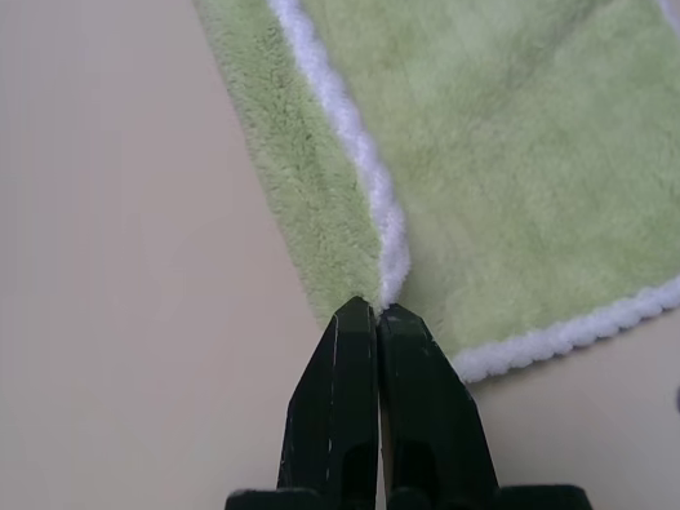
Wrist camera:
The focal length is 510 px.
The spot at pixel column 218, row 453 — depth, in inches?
~7.0 inches
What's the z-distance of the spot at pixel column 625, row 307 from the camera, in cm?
~18.3 centimetres
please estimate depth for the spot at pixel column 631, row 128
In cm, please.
~20.7 centimetres
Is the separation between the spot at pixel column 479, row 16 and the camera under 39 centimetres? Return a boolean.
True
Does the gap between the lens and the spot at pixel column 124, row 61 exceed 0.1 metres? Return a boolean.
True
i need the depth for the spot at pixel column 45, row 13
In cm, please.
~21.7 centimetres
